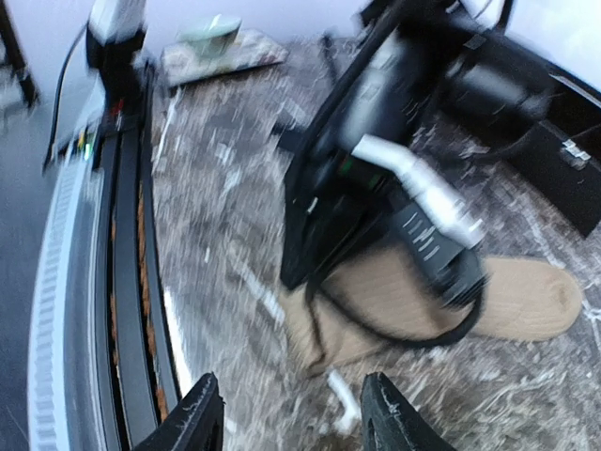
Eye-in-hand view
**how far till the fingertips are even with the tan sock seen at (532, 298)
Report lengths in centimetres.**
approximately 10.1 centimetres

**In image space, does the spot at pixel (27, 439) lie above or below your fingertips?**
below

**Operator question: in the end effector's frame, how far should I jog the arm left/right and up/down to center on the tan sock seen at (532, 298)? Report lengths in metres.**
0.197 metres right, 0.056 metres down

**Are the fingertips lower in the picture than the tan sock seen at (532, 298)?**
yes

